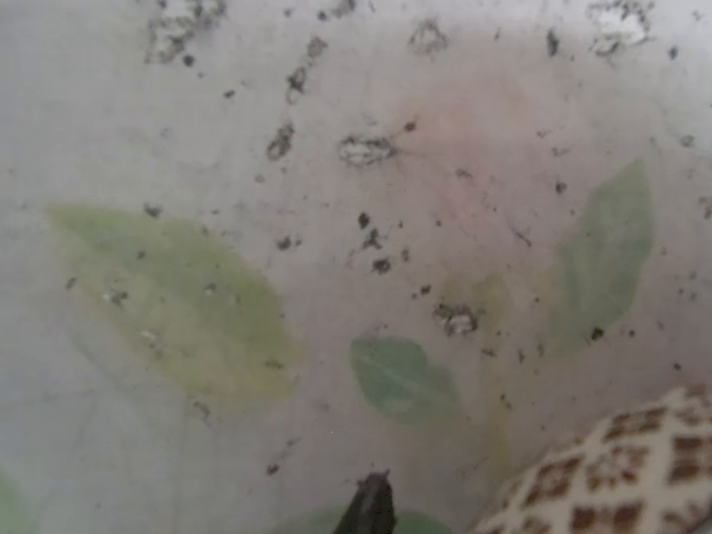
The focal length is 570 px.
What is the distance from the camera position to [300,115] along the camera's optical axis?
0.307 ft

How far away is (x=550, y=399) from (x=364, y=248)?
0.045 metres

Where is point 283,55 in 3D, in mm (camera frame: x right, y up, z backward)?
(-11, 31, -91)

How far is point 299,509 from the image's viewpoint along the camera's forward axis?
113 millimetres

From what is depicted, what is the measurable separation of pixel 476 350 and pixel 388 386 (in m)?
0.017

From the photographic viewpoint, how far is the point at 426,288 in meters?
0.101

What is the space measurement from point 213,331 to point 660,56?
0.088 meters

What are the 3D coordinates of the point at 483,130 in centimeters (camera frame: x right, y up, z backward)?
(2.2, 2.2, -9.3)

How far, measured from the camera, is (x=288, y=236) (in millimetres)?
99

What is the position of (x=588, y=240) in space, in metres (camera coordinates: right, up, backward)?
(0.042, 0.004, -0.098)

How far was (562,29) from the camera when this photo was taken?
8.7 centimetres

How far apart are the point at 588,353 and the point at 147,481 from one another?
0.260 ft

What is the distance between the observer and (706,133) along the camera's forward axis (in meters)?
0.091

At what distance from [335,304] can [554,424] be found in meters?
0.047

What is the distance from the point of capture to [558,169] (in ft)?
0.309

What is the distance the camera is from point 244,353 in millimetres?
105

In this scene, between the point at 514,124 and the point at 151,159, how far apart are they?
5.8 centimetres

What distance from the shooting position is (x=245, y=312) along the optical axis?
10.3 centimetres
